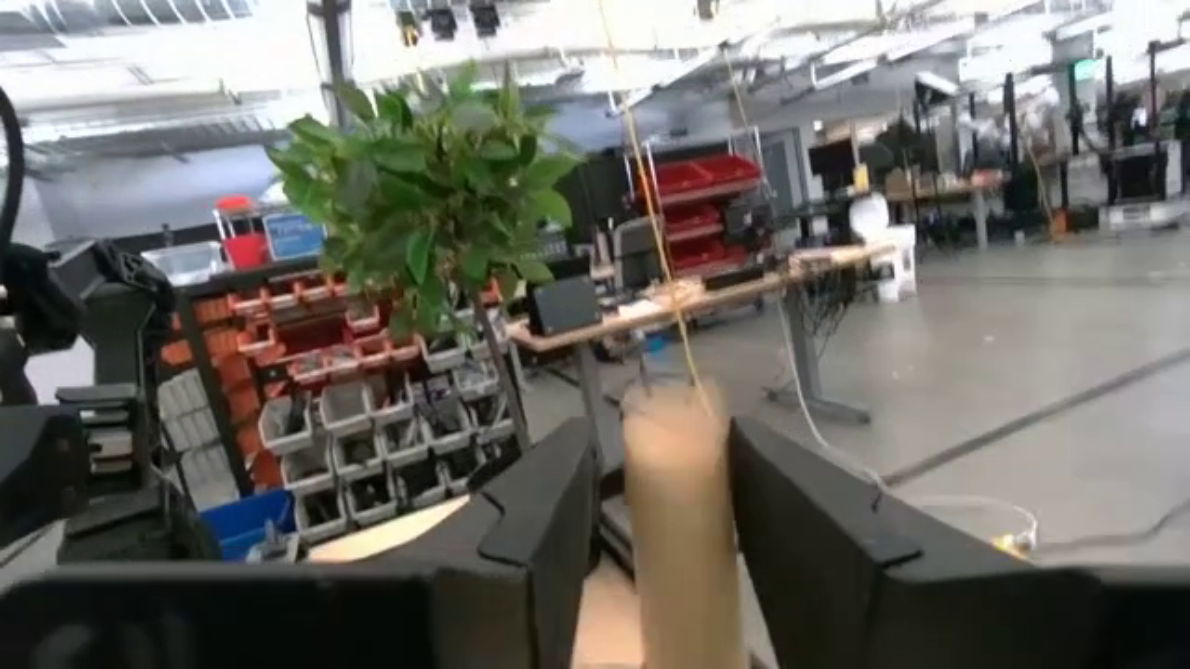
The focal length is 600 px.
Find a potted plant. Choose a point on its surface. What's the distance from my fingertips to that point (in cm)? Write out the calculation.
Where the fingertips would meet: pixel (656, 439), depth ≈ 10.9 cm
Potted plant: pixel (423, 183), depth ≈ 40.7 cm
Forward = object depth - fingertip depth = 40.7 - 10.9 = 29.8 cm
Right of the fingertips ≈ -12.9 cm
Down from the fingertips ≈ -12.3 cm
Total distance = √(forward² + right² + down²) = √(29.8² + (-12.9)² + (-12.3)²) = 34.7 cm
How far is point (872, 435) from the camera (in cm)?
265.0
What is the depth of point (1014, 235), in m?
5.29
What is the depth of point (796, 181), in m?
5.30
